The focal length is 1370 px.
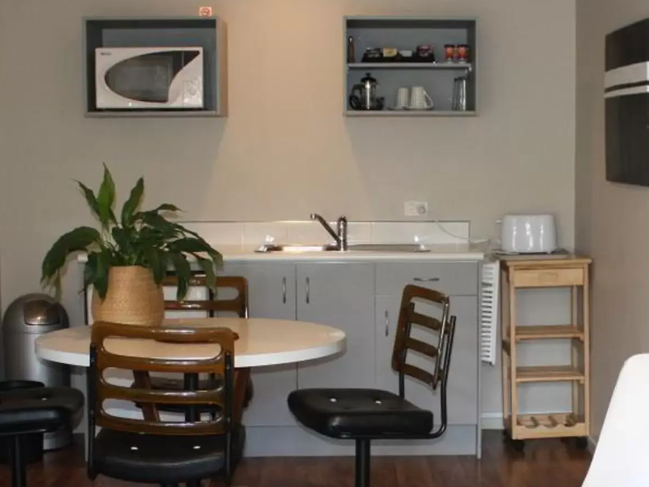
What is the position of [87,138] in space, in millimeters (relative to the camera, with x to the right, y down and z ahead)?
(-1191, -523, 7011)

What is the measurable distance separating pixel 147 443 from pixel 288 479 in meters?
1.70

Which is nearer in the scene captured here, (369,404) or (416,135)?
(369,404)

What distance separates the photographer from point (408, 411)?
4.81m

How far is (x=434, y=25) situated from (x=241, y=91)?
1.03 meters

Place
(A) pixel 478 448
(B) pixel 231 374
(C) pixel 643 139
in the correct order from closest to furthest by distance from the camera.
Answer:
(B) pixel 231 374, (C) pixel 643 139, (A) pixel 478 448

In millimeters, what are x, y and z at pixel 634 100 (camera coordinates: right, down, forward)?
(1245, -575, 5477)

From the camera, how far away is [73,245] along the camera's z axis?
15.5 feet

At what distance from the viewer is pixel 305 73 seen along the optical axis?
699 centimetres

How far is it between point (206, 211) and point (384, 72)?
115 cm

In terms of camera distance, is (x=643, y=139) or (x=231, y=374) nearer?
(x=231, y=374)

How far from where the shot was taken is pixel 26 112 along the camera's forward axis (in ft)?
23.0

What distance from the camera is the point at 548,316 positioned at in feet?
22.4

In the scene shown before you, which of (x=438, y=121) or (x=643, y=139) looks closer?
(x=643, y=139)

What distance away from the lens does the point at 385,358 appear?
6351mm

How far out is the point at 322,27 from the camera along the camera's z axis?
697 cm

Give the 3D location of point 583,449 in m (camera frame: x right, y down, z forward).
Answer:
(1.24, 0.98, 6.44)

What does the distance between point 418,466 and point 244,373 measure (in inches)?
54.1

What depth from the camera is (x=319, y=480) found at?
591cm

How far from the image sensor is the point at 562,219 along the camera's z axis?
7.00 meters

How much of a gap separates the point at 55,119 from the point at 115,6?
644 mm

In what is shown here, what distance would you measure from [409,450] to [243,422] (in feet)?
2.70

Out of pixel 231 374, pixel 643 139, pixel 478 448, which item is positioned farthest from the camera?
pixel 478 448
